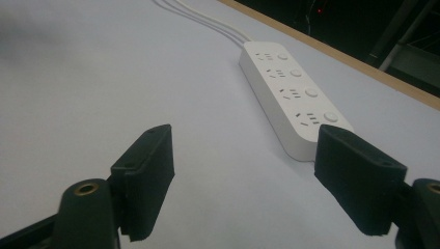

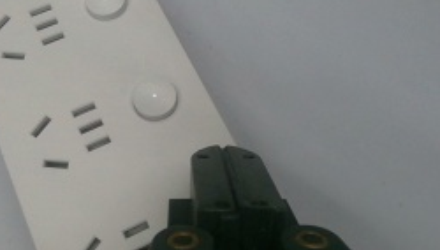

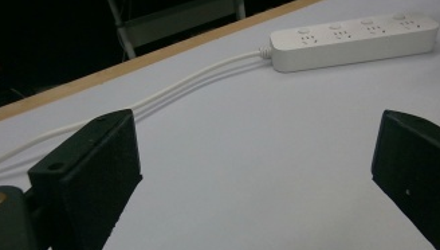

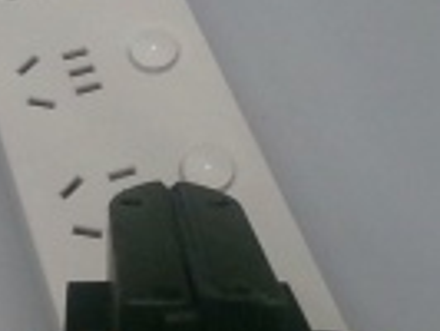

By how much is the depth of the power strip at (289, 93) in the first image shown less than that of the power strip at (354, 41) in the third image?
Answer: 90 mm
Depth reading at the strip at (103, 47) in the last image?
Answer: 209 mm
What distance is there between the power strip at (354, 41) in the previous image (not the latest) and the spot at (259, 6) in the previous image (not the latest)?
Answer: 1943 mm
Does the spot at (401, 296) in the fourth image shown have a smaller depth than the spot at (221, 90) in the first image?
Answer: yes
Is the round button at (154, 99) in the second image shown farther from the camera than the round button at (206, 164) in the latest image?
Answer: no
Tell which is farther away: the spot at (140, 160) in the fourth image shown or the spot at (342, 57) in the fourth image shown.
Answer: the spot at (342, 57) in the fourth image shown
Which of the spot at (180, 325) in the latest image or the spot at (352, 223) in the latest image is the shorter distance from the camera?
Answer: the spot at (180, 325) in the latest image
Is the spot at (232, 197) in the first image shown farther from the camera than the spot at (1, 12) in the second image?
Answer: yes
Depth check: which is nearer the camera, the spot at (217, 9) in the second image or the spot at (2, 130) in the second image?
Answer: the spot at (2, 130) in the second image
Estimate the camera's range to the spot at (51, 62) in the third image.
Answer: 1749 mm
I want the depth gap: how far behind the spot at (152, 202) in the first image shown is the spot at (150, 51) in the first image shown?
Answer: 266 mm
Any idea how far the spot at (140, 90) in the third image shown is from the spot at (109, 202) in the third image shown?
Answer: 338 mm
